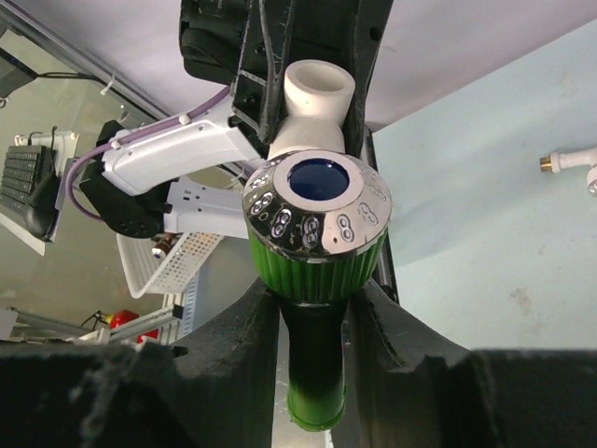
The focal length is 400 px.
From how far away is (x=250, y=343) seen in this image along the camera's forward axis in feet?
0.26

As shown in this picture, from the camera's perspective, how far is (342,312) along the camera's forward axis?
119 millimetres

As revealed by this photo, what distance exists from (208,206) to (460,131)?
1.415 feet

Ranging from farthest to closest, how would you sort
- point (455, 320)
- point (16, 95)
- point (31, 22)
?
point (16, 95)
point (31, 22)
point (455, 320)

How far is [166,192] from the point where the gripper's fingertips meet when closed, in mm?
415

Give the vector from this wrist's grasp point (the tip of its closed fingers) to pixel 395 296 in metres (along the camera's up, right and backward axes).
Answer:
(-0.093, 0.143, -0.463)

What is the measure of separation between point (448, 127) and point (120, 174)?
522 millimetres

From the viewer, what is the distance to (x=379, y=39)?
22.3cm

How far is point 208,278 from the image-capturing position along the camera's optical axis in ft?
3.03

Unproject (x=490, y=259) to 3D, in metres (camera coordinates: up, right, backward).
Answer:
(-0.050, 0.264, -0.539)

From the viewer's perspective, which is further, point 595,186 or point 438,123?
point 438,123

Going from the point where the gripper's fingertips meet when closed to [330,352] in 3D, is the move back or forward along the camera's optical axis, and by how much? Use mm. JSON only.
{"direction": "back", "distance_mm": 28}

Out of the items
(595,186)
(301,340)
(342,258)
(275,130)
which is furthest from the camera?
(595,186)

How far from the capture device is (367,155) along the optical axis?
0.78 metres

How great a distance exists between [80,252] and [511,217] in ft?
5.26

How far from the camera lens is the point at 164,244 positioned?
95.3 centimetres

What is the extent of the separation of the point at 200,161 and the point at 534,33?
614mm

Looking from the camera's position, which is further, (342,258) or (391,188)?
(391,188)

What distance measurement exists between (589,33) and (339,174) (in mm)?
704

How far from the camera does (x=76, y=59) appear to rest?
26.89 inches

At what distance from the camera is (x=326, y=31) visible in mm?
238

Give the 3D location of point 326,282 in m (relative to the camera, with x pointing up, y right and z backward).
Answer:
(-0.015, 0.007, -0.102)

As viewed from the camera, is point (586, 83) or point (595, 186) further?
point (586, 83)

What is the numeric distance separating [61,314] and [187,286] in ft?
4.75

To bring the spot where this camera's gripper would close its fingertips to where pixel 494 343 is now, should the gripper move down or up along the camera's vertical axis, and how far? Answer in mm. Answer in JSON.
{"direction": "down", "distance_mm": 132}

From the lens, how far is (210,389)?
5.2 centimetres

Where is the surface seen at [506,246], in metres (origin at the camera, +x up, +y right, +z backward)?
(-0.031, 0.282, -0.532)
